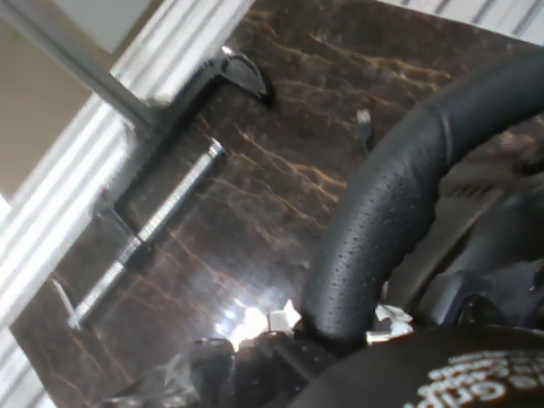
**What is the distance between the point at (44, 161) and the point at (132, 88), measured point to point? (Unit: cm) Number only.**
18.4

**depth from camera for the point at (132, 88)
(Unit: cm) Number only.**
75.9

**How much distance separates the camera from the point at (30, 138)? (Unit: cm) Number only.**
192.0

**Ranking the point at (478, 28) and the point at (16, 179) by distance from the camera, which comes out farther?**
point at (16, 179)

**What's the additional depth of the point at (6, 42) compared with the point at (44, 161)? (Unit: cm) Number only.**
90.3

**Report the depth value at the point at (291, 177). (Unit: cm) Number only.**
56.5

